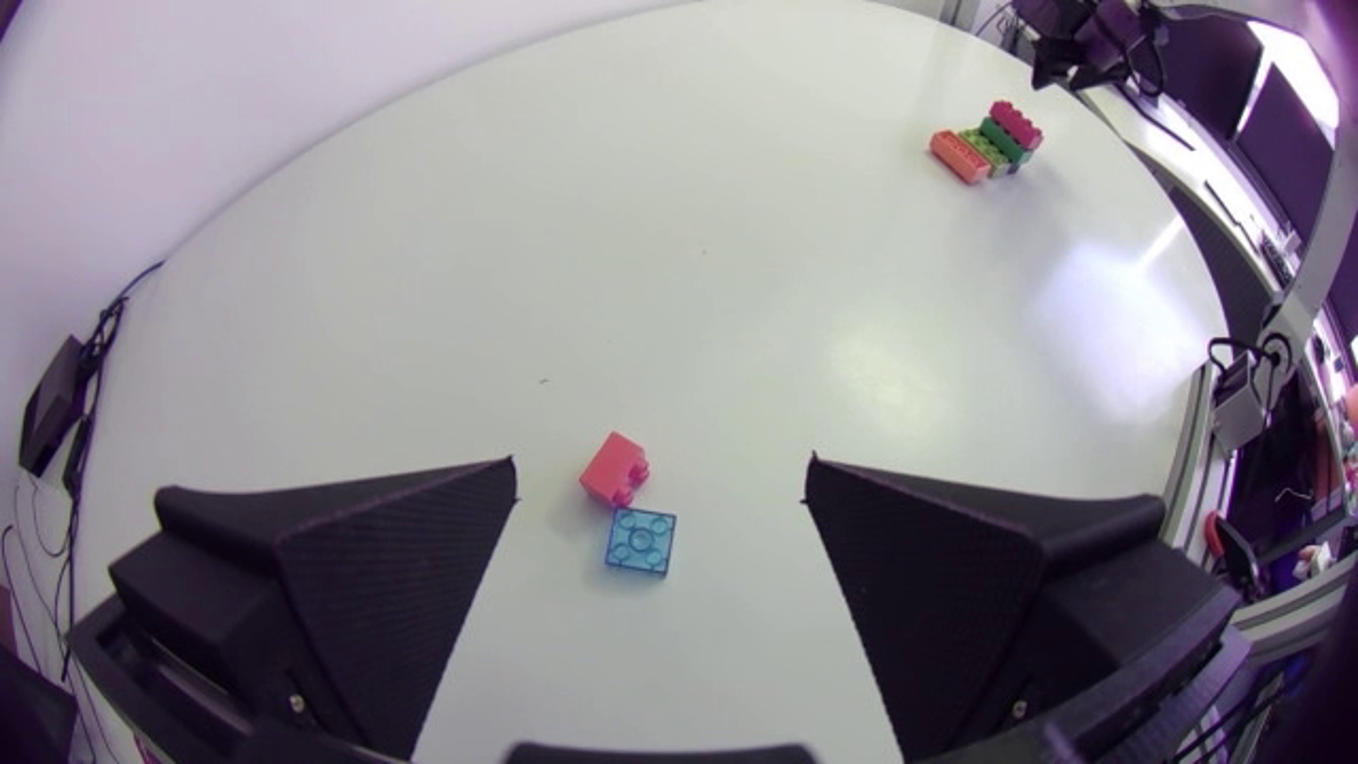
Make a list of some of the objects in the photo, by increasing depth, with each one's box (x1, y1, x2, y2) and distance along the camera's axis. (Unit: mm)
translucent blue toy block: [605, 507, 677, 575], 224 mm
red toy block: [579, 433, 649, 507], 232 mm
red toy block: [989, 100, 1042, 151], 356 mm
red toy block: [929, 129, 991, 185], 393 mm

